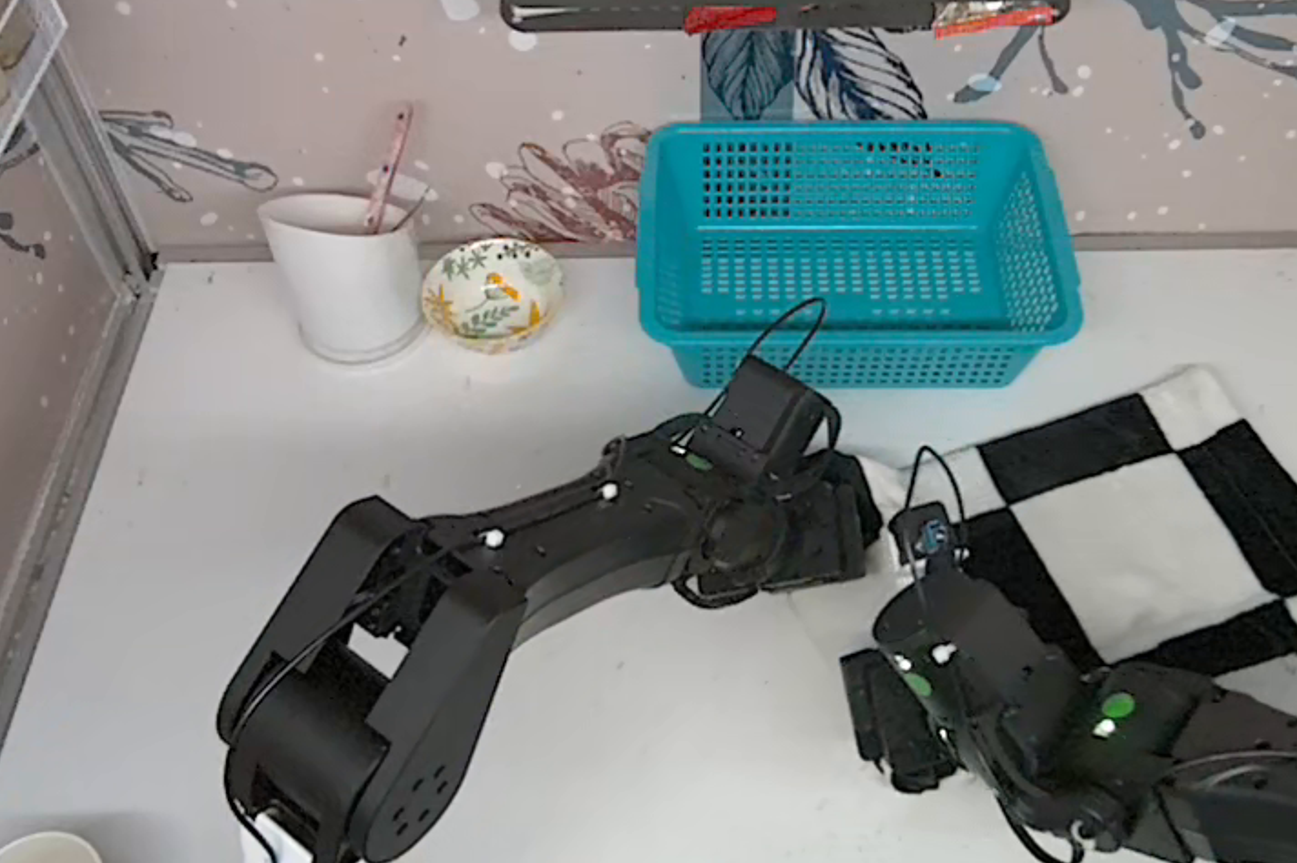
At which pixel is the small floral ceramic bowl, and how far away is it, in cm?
(494, 297), 119.3 cm
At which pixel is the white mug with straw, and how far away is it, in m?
(347, 257), 1.062 m
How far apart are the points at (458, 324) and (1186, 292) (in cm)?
66.0
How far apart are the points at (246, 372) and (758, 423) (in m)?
0.56
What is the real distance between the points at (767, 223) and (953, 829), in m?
0.58
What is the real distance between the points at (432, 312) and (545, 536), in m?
0.55
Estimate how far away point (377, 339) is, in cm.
114.2
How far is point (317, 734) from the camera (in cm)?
53.6
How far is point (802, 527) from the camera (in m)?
0.90
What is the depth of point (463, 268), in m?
1.18
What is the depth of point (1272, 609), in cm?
97.6
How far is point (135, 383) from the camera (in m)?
1.16
